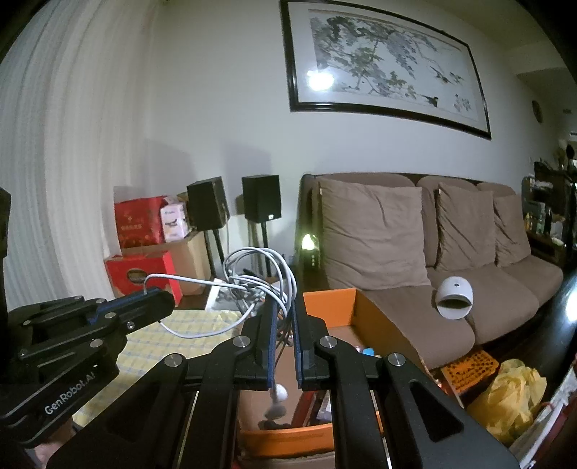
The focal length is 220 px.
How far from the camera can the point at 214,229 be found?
3.201 feet

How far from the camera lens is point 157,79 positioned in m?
0.96

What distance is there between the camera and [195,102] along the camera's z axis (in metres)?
1.06

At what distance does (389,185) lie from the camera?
3.377 feet

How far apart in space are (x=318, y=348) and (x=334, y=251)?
2.898 ft

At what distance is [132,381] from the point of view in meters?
0.28

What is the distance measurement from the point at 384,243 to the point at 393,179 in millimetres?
391

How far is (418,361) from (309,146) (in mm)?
1156

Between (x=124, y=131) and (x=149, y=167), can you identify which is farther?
(x=149, y=167)

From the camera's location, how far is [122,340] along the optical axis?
0.08 meters

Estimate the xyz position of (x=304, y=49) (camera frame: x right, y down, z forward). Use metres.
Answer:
(0.130, -1.153, 0.974)

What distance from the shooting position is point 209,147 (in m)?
1.15

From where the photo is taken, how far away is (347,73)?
1.02 meters

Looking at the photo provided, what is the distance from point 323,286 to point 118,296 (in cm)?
89.2

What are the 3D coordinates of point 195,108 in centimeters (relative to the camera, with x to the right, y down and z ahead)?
(-51.2, -77.0, 106.9)

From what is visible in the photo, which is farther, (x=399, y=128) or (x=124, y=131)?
(x=399, y=128)

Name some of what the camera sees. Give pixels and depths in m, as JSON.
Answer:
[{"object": "orange box", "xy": [333, 301], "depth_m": 0.449}]

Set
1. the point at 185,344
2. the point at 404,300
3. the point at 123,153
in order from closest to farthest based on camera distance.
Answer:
the point at 185,344, the point at 404,300, the point at 123,153
